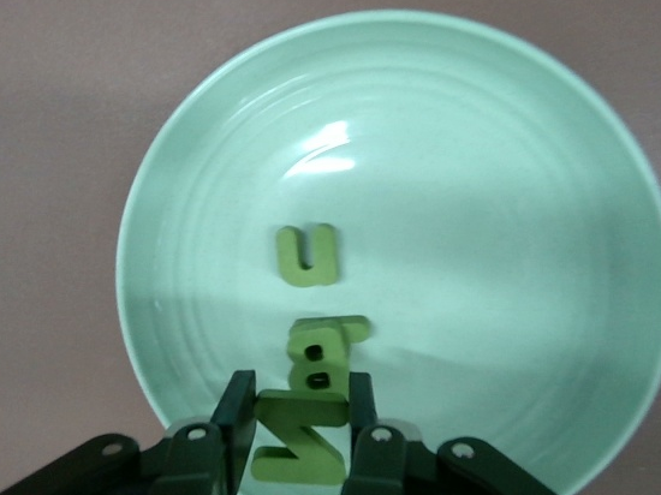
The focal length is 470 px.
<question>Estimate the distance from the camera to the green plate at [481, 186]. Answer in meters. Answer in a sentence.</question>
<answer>By my estimate, the green plate at [481, 186] is 0.18 m from the camera.</answer>
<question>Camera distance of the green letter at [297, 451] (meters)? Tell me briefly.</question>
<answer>The green letter at [297, 451] sits 0.15 m from the camera.</answer>
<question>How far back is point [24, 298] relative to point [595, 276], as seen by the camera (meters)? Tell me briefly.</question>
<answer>The range offset of point [24, 298] beyond point [595, 276] is 0.04 m.</answer>
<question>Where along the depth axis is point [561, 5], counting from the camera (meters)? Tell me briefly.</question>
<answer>Point [561, 5] lies at roughly 0.17 m from the camera.</answer>
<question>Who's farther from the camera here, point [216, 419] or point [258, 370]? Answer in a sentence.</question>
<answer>Between point [216, 419] and point [258, 370], the greater distance from the camera belongs to point [258, 370].</answer>
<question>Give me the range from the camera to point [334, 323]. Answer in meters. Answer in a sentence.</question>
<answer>From where the picture was taken, point [334, 323] is about 0.18 m away.</answer>
